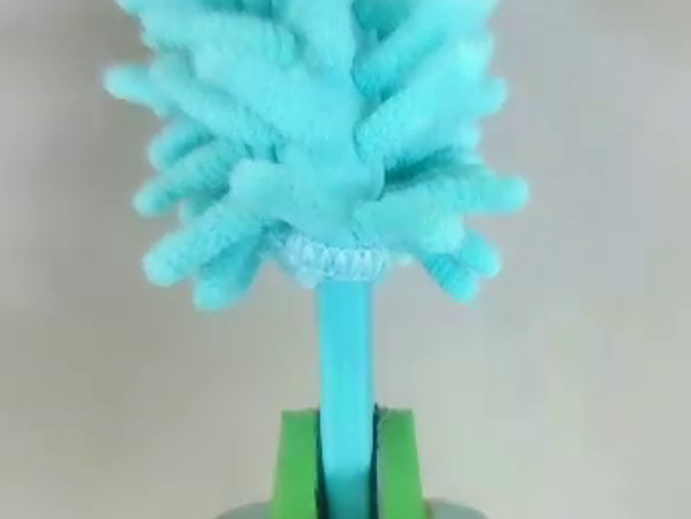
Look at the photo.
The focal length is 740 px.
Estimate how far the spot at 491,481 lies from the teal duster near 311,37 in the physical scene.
23.5 cm
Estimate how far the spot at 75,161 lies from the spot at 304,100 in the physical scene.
14.2 cm
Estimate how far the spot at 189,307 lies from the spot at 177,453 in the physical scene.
5.9 cm
